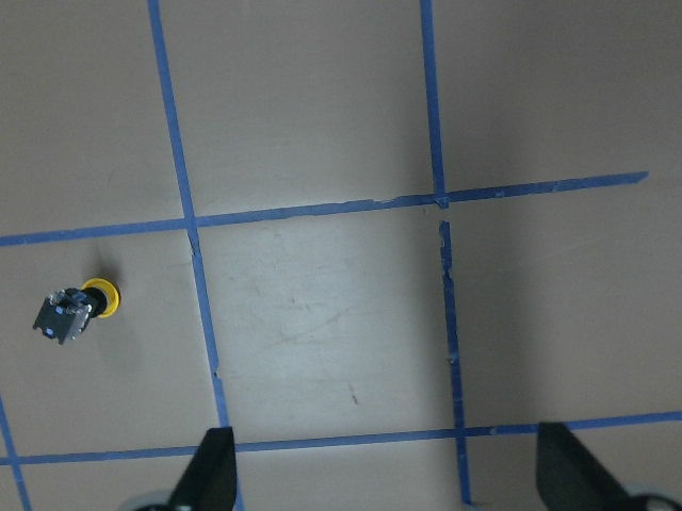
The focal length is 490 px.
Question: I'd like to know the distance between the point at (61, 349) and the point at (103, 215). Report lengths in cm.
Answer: ~15.1cm

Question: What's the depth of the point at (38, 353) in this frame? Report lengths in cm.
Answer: ~51.0cm

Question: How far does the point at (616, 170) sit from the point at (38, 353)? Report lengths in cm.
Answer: ~59.3cm

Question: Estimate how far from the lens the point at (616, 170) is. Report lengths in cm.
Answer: ~44.6cm

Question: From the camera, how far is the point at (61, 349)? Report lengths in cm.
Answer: ~50.8cm

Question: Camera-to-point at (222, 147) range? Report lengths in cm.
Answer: ~45.9cm

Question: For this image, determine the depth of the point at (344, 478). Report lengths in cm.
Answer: ~52.1cm

